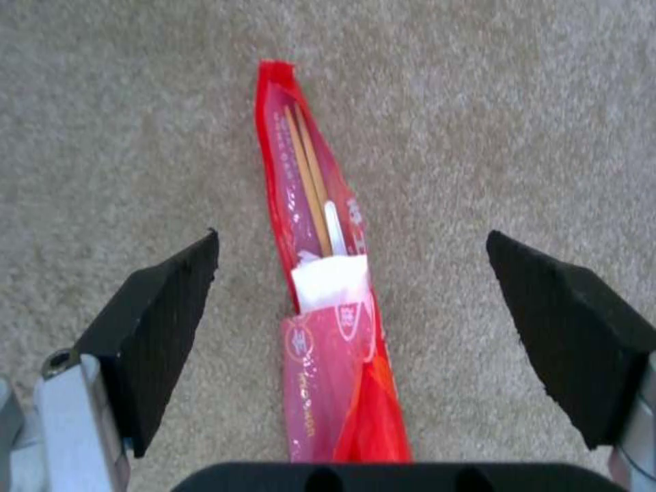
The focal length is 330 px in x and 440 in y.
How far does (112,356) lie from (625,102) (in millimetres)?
396

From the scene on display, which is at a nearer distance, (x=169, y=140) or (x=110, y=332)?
(x=110, y=332)

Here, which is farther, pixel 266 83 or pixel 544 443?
pixel 544 443

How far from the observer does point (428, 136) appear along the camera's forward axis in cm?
24.3

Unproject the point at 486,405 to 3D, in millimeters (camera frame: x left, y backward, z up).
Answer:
(-121, -254, -92)

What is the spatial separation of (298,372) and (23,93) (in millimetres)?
193

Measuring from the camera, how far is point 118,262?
0.630 feet

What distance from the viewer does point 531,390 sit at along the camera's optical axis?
26.5 centimetres

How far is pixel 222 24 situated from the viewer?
20.8 cm

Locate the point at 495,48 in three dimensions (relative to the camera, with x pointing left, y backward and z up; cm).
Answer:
(-13.1, -25.8, 11.6)

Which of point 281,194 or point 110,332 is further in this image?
point 281,194

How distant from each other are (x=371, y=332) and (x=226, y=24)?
0.551 ft

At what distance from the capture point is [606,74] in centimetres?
28.6

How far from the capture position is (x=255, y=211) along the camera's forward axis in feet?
0.696

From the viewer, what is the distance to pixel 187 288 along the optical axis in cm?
10.2

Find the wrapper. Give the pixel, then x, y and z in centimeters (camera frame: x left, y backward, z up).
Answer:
(322, 301), at (0.4, -20.1, -2.5)

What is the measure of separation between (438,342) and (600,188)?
182 mm

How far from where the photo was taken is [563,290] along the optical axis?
0.089 meters
